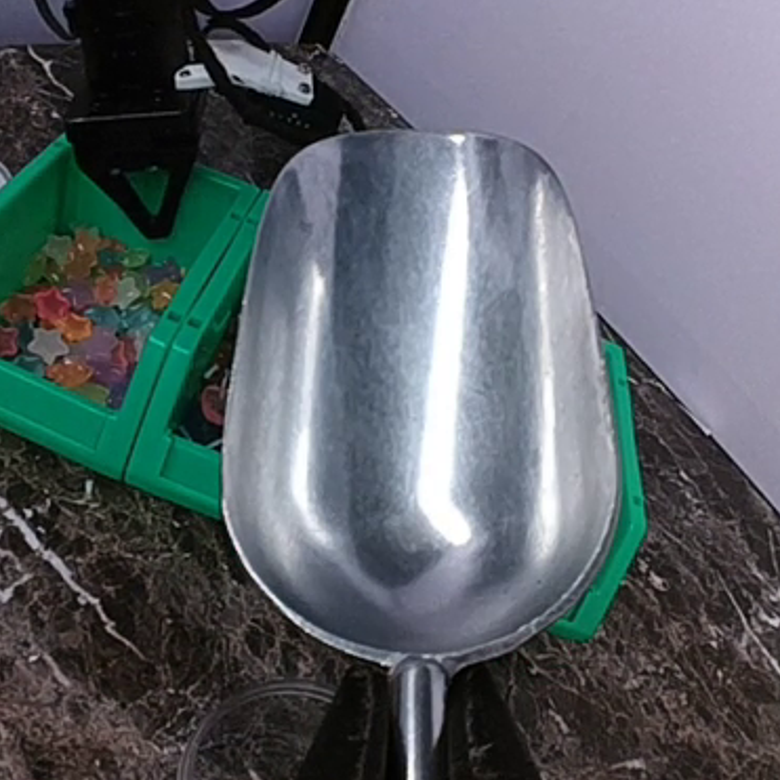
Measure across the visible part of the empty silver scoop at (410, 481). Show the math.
Actual span: about 5.6 cm
Opposite edges: (221, 481), (619, 481)
Apparent span = 619 - 221 = 398 px
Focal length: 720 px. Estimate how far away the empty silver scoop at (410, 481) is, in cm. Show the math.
Depth = focal length * actual span / apparent span = 720 * 5.6 / 398 = 10.1 cm
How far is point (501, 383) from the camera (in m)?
0.108
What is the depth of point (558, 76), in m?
0.633
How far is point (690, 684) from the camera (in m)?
0.373
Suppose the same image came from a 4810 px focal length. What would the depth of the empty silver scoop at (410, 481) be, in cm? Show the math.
Depth = focal length * actual span / apparent span = 4810 * 5.6 / 398 = 67.7 cm
